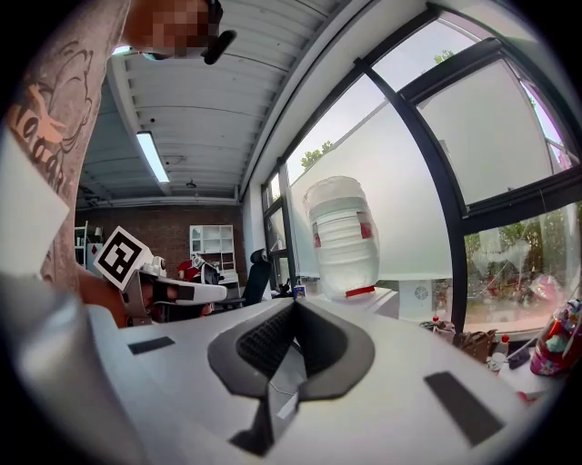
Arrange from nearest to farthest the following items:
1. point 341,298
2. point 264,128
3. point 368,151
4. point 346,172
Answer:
point 341,298 < point 368,151 < point 346,172 < point 264,128

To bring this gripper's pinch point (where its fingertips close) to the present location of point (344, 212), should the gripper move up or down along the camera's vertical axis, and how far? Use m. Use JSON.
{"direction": "up", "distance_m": 0.116}

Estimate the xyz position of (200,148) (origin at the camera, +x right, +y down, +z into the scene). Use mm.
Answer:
(-1531, -1346, 1796)

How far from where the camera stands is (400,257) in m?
0.74

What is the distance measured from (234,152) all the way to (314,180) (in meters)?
1.62

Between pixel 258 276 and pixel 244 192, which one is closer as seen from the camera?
pixel 258 276

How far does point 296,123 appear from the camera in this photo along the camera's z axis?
1.44 metres

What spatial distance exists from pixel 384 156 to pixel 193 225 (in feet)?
11.59

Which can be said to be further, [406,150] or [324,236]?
[406,150]

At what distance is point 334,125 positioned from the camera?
3.778 feet

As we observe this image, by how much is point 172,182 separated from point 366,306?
380.7 centimetres

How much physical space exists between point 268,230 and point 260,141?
156.0 cm

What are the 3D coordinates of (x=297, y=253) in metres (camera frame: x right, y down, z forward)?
(0.046, 0.311, 1.835)

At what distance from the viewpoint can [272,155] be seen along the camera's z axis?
6.513ft

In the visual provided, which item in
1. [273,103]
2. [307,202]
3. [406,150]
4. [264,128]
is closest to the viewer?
[307,202]

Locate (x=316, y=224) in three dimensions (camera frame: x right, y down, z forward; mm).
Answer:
(86, -23, 522)

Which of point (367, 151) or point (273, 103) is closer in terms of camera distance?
point (367, 151)

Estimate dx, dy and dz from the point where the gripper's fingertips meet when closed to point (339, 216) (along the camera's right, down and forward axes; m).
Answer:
(0.165, -0.103, 0.361)

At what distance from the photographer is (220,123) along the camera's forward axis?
4.858 ft

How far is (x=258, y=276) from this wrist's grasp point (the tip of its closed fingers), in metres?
1.49

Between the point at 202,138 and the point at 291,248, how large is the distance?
6.982ft

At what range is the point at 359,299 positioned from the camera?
431mm

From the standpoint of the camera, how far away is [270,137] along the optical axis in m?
1.67

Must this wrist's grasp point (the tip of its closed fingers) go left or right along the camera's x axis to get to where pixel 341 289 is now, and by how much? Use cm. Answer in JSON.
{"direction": "right", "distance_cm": 17.2}

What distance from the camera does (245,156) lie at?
227.3cm

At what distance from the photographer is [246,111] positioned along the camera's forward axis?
1.40m

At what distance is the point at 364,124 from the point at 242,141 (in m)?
1.82
